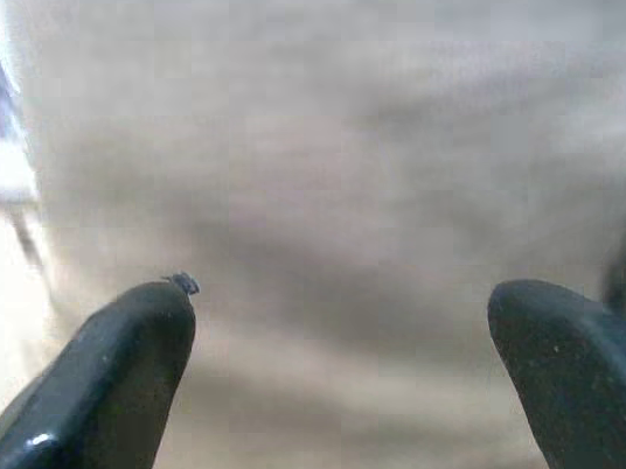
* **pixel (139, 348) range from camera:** 7.2 centimetres
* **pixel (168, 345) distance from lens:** 8.5 centimetres
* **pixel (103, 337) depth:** 7.0 centimetres
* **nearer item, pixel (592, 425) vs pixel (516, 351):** pixel (592, 425)
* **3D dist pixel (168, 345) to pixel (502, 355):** 6.8 centimetres
